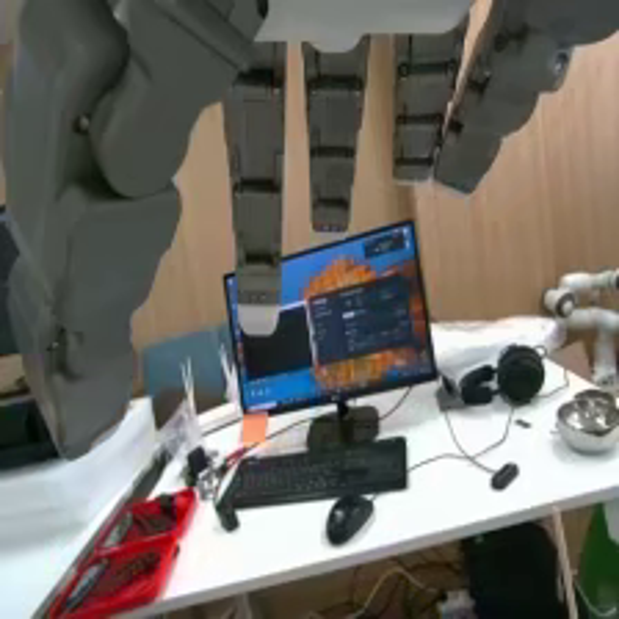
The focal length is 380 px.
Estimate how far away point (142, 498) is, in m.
1.116
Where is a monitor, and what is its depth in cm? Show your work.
Location: (352, 316)
Endpoints: (234, 338), (425, 308)
Span in the image = √((425 − 234)² + (338 − 308)²) = 193 px
True span ≈ 53.1 cm
Depth = focal length × true span ÷ span in the image = 380 × 53.1 ÷ 193 = 104.5 cm
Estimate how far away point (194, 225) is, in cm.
274.9
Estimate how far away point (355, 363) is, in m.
1.022
